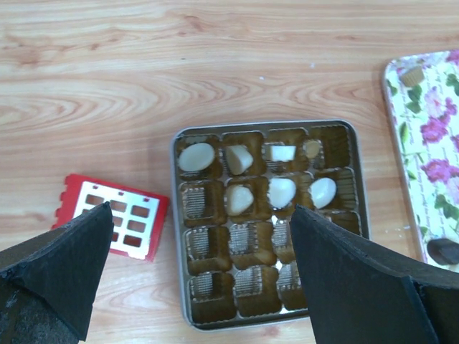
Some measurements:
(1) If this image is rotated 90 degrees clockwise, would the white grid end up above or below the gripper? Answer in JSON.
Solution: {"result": "above"}
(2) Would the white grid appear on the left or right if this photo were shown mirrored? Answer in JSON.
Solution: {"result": "right"}
